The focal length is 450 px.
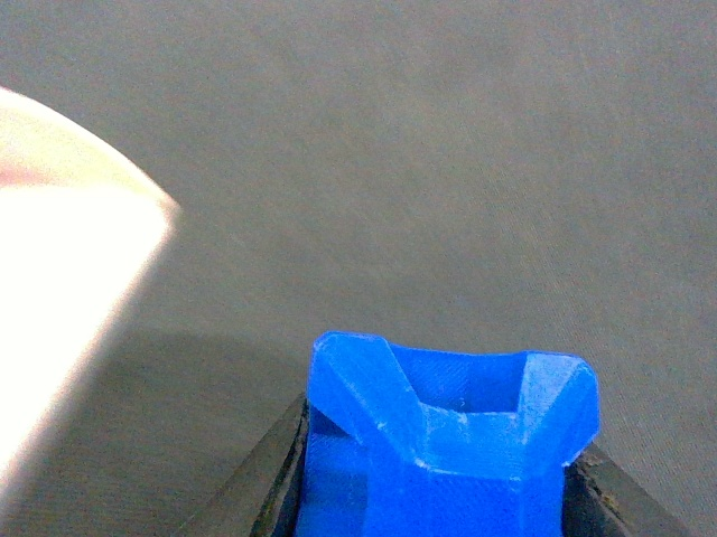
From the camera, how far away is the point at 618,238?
0.985 ft

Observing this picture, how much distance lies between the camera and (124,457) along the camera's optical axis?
0.26 meters

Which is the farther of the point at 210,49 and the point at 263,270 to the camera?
the point at 210,49

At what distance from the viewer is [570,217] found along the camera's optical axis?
31.1 cm

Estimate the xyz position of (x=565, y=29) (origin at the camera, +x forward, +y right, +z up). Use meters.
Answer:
(0.388, 0.173, 0.219)

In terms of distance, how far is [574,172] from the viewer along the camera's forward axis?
32.9 cm

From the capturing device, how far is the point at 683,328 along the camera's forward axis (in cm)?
26.8

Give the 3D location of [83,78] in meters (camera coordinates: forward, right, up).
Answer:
(0.412, -0.266, 0.188)

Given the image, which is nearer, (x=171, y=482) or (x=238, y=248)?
(x=171, y=482)

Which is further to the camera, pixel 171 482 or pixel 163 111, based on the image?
pixel 163 111

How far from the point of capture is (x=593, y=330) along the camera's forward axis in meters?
0.27

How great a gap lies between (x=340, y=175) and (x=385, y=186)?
0.122 ft

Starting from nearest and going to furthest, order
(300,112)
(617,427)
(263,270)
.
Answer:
(617,427) < (263,270) < (300,112)

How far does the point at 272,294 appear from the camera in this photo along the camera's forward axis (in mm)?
296

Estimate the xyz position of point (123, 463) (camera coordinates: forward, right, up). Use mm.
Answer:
(253, -140, -106)

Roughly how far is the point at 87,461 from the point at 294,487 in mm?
248

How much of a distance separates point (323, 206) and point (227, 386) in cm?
14.2

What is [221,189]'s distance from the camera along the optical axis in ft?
1.12

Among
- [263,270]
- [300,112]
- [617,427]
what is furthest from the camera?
[300,112]

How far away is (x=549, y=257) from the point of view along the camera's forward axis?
0.974 ft

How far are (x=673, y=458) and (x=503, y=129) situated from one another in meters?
0.25

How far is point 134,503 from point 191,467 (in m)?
0.03

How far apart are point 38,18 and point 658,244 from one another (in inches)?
24.13
